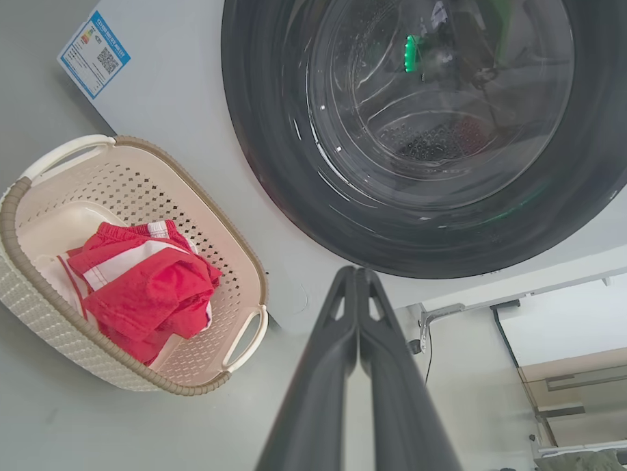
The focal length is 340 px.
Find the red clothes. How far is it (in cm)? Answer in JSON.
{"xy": [142, 285], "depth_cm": 36.0}
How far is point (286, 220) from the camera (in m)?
0.518
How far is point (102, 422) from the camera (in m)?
0.400
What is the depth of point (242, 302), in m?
0.499
